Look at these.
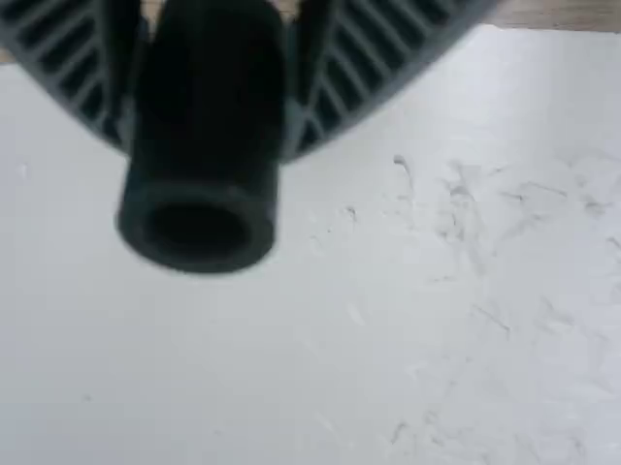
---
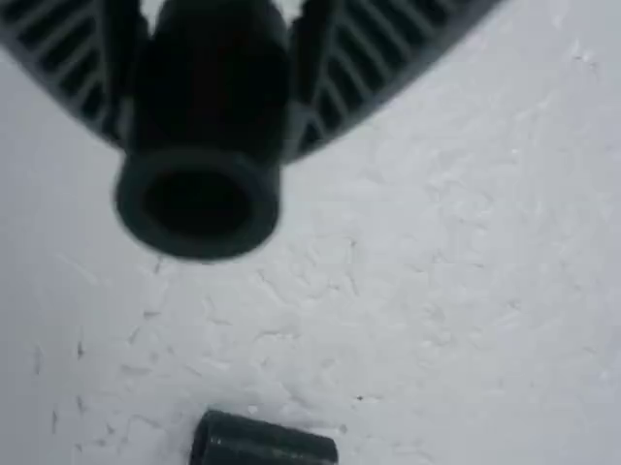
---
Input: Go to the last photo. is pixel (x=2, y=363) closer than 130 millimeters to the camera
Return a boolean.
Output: false
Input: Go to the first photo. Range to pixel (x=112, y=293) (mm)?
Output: roughly 266 millimeters
